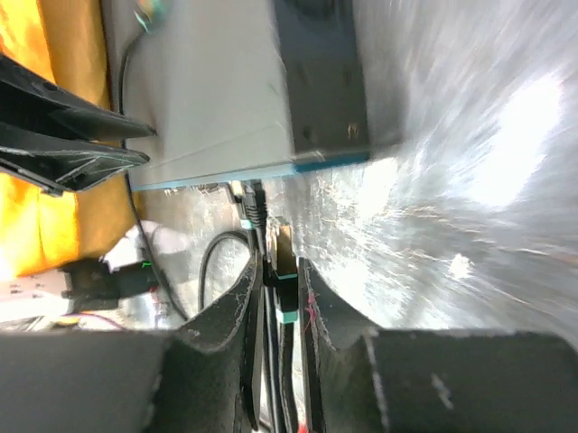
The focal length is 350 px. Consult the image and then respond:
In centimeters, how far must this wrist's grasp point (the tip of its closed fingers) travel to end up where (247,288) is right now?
4.2

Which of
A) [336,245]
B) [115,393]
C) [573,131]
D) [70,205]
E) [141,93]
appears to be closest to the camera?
[115,393]

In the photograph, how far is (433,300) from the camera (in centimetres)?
14.9

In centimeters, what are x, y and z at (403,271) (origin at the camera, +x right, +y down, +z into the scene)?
(5.3, 2.4, 16.1)

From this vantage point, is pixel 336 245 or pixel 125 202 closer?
pixel 336 245

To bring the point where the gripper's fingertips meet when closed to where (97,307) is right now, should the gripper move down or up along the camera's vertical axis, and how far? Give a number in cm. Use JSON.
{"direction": "down", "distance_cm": 12.9}

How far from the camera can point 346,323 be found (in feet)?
0.266

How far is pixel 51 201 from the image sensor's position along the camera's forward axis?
0.486 meters

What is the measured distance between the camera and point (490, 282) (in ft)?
0.416

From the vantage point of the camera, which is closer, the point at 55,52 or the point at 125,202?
the point at 55,52

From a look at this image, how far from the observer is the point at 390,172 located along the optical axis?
0.512 feet

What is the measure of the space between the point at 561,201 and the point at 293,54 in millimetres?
105

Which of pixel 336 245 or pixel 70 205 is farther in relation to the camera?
pixel 70 205

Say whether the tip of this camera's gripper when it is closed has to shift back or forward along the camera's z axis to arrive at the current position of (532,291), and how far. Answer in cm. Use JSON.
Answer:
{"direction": "back", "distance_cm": 3.4}

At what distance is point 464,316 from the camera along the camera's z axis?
0.138 metres

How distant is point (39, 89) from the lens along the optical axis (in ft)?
0.896

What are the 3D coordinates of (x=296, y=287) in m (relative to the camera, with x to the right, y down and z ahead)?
(0.004, 0.027, 0.137)

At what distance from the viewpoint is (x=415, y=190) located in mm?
147

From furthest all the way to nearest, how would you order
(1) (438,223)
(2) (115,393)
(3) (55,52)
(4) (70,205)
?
(4) (70,205) > (3) (55,52) > (1) (438,223) > (2) (115,393)

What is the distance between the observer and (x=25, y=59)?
1.217 ft

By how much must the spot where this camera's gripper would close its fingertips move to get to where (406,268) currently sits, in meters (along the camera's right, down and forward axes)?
(0.056, 0.002, 0.009)

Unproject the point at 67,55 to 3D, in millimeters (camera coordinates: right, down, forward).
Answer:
(-250, -185, 398)

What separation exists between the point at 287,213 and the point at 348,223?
5.8 centimetres

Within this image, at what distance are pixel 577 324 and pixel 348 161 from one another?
98 millimetres

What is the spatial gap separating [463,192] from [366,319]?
72mm

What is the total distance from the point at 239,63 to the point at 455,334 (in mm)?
156

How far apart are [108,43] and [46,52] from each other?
0.243ft
